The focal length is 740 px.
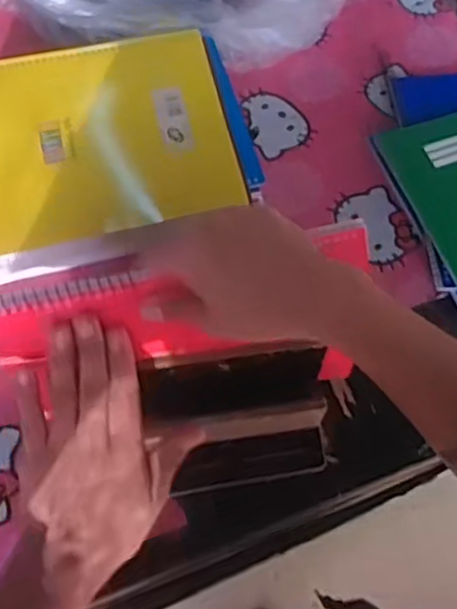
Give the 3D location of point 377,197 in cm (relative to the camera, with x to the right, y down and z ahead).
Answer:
(15.1, -10.8, 73.3)

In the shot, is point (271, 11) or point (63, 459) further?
point (271, 11)

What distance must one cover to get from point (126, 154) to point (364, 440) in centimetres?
32.4

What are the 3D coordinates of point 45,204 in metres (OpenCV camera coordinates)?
(-0.154, -0.086, 0.631)

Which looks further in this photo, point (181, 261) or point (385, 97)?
point (385, 97)

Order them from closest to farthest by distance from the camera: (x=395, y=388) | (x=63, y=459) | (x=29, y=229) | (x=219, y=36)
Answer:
(x=395, y=388) → (x=63, y=459) → (x=29, y=229) → (x=219, y=36)

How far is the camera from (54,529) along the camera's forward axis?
507 mm

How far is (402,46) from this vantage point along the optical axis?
31.82 inches

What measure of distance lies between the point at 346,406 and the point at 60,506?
26.0 cm

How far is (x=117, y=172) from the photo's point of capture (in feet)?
2.111

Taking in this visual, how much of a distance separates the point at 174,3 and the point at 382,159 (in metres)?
0.269

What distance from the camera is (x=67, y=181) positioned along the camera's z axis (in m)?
0.639

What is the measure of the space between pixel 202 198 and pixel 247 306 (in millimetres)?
215

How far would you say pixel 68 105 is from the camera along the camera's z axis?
0.659m

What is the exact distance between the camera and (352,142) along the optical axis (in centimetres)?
75.7

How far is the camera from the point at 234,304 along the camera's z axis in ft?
1.467

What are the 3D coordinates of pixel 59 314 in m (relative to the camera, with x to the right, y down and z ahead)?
(-0.106, 0.004, 0.480)

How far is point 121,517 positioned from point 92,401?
78 millimetres

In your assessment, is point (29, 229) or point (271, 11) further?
point (271, 11)

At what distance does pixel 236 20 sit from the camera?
73.5 centimetres

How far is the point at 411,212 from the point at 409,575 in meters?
1.038

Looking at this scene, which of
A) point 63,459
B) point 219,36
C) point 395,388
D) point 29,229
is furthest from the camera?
point 219,36

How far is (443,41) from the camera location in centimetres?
81.5
